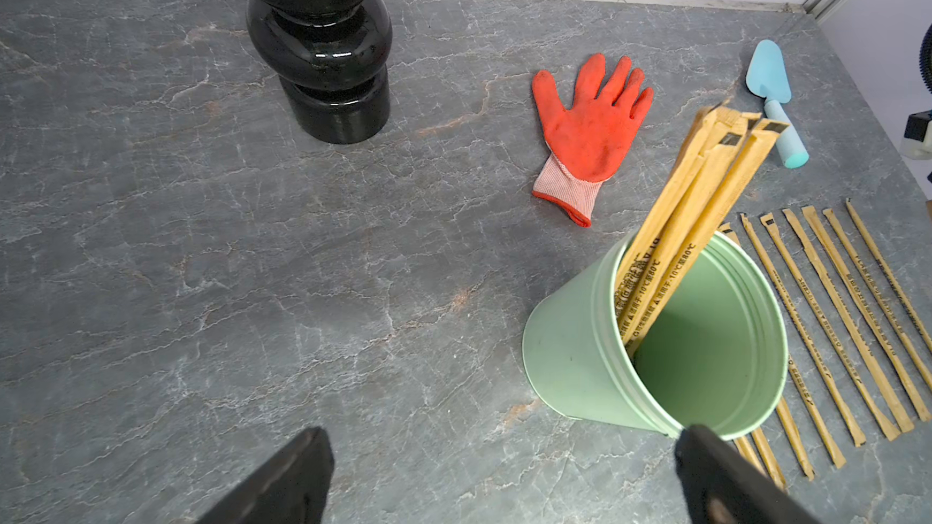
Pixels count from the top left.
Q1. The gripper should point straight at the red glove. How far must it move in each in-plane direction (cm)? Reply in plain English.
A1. In the plane perpendicular to the gripper's axis, the tool must move to align with the red glove by 10.1 cm right and 0.9 cm up.

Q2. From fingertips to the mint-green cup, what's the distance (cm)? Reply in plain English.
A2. From the end effector fingertips to the mint-green cup it is 19.8 cm.

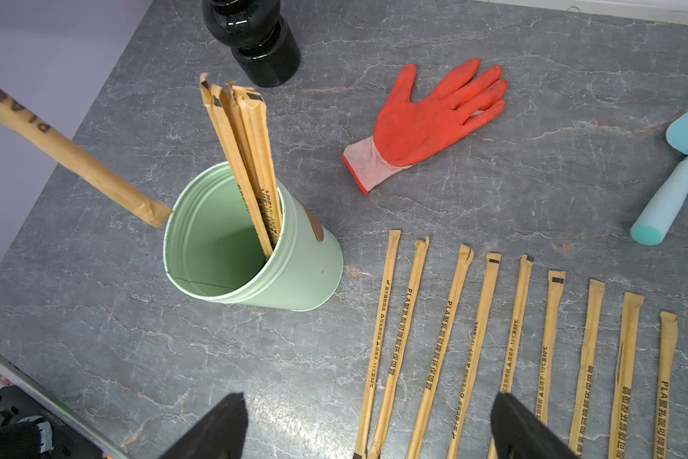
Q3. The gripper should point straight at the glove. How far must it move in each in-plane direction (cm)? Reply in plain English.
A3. In the plane perpendicular to the gripper's axis, the tool must move to align with the glove by 6.5 cm right and 5.2 cm up.

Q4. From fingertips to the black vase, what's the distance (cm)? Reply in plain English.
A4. From the end effector fingertips to the black vase it is 42.8 cm.

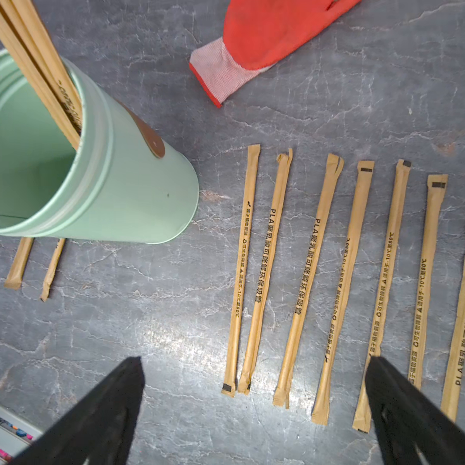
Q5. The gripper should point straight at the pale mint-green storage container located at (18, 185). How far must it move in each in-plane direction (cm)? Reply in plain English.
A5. In the plane perpendicular to the gripper's axis, the tool must move to align with the pale mint-green storage container by 16.6 cm left and 3.0 cm up.

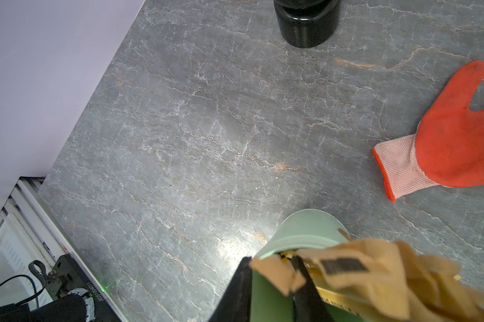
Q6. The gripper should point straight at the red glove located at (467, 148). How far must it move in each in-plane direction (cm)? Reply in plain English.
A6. In the plane perpendicular to the gripper's axis, the tool must move to align with the red glove by 22.6 cm right and 0.6 cm up.

